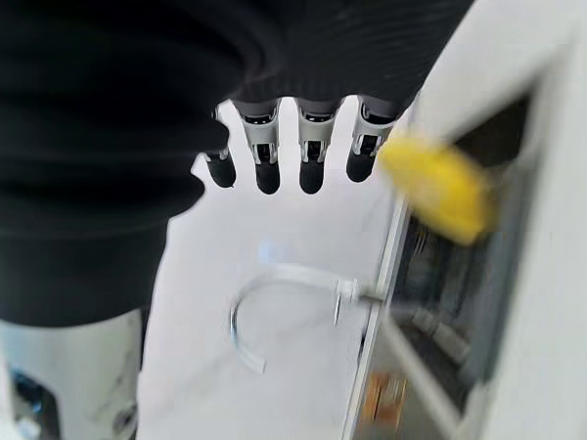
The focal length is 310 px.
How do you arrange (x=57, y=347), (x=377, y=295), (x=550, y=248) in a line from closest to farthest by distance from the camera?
(x=57, y=347), (x=550, y=248), (x=377, y=295)

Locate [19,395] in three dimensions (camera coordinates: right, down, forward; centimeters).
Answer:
(-5.8, 3.7, 6.2)

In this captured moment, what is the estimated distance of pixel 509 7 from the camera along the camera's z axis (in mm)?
386

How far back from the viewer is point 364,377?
64.3 cm

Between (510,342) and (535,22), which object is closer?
(510,342)

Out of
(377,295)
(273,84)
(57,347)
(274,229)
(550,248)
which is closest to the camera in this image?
(57,347)

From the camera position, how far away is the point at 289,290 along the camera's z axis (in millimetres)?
758

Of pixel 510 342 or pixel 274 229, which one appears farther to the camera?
pixel 274 229

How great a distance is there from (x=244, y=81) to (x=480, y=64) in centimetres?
48.8

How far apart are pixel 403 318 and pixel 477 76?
1.308 feet

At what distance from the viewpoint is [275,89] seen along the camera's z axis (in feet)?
0.286

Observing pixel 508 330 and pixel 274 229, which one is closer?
pixel 508 330

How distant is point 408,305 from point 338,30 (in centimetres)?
56.9

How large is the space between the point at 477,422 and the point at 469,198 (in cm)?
21.6

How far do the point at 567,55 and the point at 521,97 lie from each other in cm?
5.3

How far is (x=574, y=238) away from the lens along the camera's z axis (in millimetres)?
201

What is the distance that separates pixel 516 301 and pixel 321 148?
0.662 feet

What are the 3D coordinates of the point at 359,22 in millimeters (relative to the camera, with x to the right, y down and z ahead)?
(13, -39, 62)

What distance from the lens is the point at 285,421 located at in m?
0.765

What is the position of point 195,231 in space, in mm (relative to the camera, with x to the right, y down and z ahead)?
(-249, 29, 773)

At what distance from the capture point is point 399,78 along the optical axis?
81mm

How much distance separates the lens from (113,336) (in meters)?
0.065

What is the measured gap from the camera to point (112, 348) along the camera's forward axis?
0.065m
